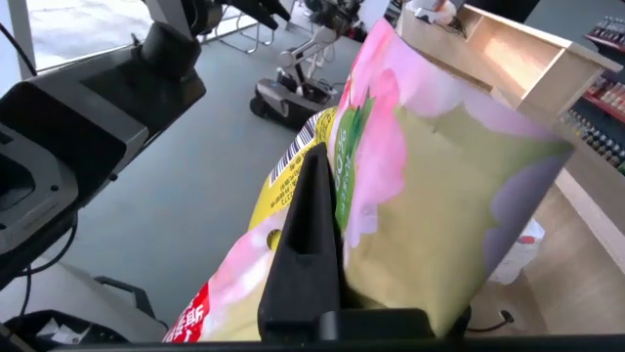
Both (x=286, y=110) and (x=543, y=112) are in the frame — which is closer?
(x=543, y=112)

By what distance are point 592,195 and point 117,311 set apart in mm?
1041

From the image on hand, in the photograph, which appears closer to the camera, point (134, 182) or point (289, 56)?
point (134, 182)

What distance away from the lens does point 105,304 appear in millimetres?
828

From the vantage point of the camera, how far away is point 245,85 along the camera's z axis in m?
2.498

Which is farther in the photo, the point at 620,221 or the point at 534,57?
the point at 534,57

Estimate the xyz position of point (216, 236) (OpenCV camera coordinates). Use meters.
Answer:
(-0.399, 0.259, 1.347)

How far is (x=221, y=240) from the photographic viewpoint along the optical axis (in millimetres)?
1342

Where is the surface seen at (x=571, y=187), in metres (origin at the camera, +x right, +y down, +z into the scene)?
(0.398, 0.019, 0.478)

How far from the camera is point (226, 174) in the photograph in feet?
5.421

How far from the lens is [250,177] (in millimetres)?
1714

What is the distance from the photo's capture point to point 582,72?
0.854 metres

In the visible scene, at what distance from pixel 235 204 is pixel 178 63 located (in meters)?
1.057

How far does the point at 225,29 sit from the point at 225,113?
1.518m

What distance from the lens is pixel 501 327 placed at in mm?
566

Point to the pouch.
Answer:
[420,186]

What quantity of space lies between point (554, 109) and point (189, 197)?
1393 millimetres

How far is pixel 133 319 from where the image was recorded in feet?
2.748
